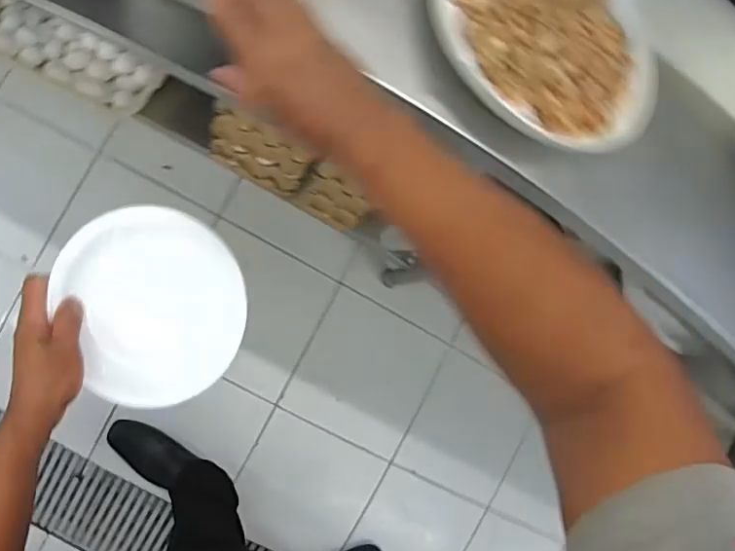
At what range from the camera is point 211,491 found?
1.11 m

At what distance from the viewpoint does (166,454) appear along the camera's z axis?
114.2 cm

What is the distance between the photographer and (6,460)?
0.38m

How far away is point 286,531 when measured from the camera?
49.21 inches

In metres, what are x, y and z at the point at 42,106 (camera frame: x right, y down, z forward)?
(-0.715, -0.391, 1.163)

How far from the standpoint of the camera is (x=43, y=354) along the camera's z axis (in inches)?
17.35

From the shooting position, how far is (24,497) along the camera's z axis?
39.2cm

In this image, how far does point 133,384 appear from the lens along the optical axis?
503mm

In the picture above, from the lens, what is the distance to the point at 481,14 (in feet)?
1.53

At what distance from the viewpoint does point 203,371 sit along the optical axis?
528 mm

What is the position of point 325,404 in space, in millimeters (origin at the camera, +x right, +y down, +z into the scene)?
(-89, 284, 1303)

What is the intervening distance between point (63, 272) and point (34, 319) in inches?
2.30

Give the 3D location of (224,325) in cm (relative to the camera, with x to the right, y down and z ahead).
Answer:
(-13.2, 4.7, 54.5)
